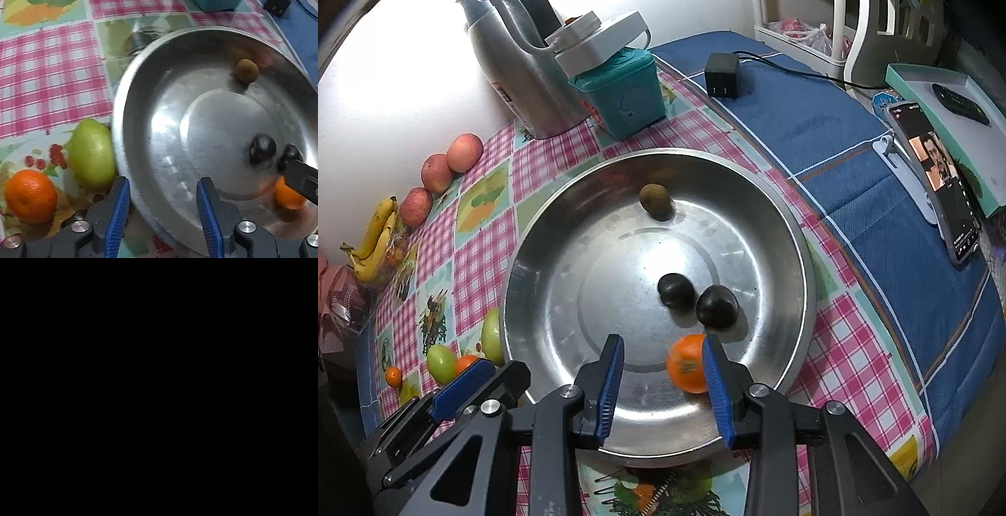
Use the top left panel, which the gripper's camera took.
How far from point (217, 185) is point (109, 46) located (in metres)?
0.17

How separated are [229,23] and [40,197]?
0.30 meters

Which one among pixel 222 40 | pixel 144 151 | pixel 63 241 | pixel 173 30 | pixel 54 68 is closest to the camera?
pixel 63 241

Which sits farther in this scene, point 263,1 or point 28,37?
point 263,1

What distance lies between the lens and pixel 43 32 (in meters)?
0.22

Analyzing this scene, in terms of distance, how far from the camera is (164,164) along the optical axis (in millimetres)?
192

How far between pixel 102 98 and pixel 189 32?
0.350 feet

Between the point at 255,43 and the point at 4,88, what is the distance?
270 mm

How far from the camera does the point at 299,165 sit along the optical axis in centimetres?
13.3

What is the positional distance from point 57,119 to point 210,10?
23.7cm

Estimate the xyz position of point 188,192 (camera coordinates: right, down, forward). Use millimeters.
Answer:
(25, 53, 187)

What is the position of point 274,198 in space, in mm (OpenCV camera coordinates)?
(110, 68, 197)

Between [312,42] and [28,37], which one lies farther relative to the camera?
[312,42]

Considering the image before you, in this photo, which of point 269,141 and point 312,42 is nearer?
point 269,141

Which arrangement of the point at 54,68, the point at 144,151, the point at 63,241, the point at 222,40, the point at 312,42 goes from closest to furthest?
the point at 63,241
the point at 144,151
the point at 54,68
the point at 222,40
the point at 312,42

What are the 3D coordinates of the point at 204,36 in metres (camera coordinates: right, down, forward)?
(0.046, -0.095, 0.222)

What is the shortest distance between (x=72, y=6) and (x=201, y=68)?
17.7 cm

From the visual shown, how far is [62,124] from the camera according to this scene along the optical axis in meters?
0.19

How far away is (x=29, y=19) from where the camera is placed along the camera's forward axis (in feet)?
0.74

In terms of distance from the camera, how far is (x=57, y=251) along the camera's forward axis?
0.06m

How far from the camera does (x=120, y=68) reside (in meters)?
0.22

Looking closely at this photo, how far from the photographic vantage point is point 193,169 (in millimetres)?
197

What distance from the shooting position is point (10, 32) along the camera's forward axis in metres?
0.21
